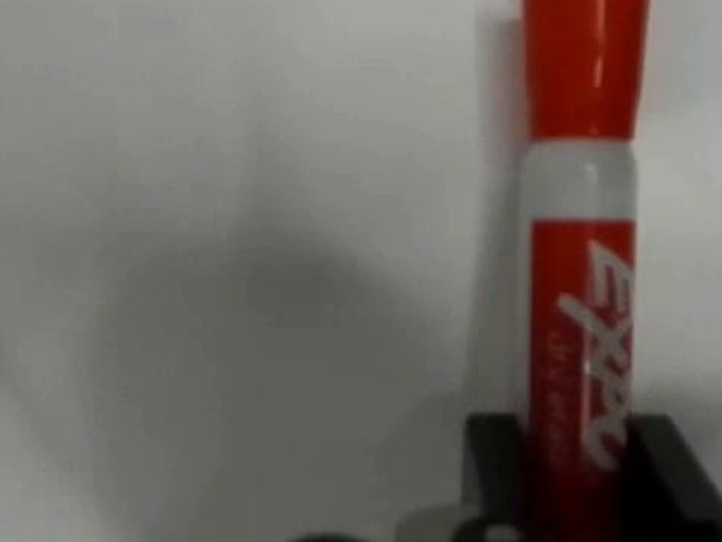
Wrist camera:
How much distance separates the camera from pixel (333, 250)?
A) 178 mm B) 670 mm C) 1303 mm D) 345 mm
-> A
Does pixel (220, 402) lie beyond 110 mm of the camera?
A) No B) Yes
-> B
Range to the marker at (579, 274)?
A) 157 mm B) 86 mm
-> A
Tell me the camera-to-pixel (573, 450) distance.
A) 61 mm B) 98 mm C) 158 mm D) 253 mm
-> C
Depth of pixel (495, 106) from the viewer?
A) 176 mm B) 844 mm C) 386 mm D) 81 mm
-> A
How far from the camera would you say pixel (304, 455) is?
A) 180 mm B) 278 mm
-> A
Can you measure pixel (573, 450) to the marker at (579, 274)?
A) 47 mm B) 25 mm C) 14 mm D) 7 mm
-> B
